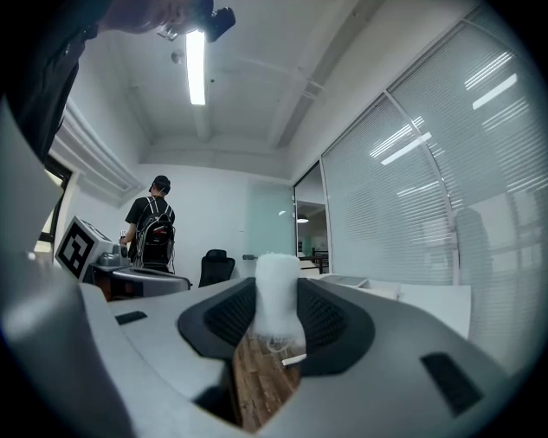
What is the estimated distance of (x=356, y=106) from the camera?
3.101 ft

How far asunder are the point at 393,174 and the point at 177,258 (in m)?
2.754

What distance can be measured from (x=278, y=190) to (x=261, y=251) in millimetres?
1136

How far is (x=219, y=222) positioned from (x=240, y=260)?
2.303ft

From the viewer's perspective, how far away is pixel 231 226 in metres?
2.045

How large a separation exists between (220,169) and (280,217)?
1400 mm

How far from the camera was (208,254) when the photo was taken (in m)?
1.760

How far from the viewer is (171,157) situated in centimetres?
204.3

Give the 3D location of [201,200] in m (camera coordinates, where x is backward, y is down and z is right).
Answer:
(-2.002, -0.306, -1.211)

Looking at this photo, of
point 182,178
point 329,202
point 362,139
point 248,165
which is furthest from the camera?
point 248,165

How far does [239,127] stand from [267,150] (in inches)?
30.55

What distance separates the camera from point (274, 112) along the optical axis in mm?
2040

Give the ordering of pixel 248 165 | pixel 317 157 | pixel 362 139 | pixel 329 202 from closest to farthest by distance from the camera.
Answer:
1. pixel 362 139
2. pixel 329 202
3. pixel 317 157
4. pixel 248 165

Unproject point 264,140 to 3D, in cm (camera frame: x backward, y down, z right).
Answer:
(-269.7, -178.3, -21.9)

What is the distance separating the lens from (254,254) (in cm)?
203.0

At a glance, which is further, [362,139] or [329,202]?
[329,202]

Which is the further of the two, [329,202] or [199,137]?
[199,137]

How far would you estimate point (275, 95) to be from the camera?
1.693 meters

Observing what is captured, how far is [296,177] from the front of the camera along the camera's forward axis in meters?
2.297

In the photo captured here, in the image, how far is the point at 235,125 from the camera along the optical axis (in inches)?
89.23

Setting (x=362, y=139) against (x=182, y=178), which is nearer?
(x=362, y=139)

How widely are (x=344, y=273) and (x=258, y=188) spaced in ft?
6.085

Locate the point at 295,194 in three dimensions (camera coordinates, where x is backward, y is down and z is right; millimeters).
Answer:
(-2463, -475, 416)
